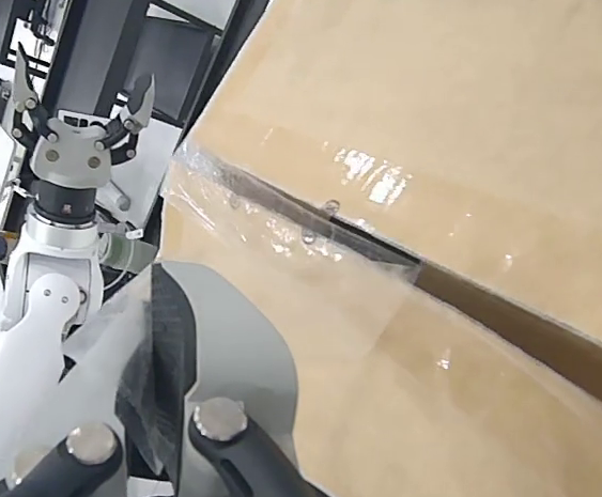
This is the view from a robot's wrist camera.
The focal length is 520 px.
Query: camera to the surface at [289, 31] distance pls
Result: 12.7 in
Query: distance from camera to the surface at [20, 101]?
Result: 16.5 in
Query: Report the point-to-point distance between the surface at [289, 31] and the surface at [44, 146].
Result: 10.1 in
Query: camera distance: the surface at [601, 231] less than the surface at [428, 360]? True or false?
Result: True
Query: how far away is the surface at [555, 131] from the camera in this shot
Result: 7.6 in
Query: So which is further, the surface at [44, 146] or the surface at [564, 424]?
Result: The surface at [44, 146]
Query: What distance separates the surface at [601, 231] from the surface at [564, 424]?
Result: 2.3 in
Query: how far away is the surface at [428, 360] from the surface at [20, 101]
Result: 15.8 in
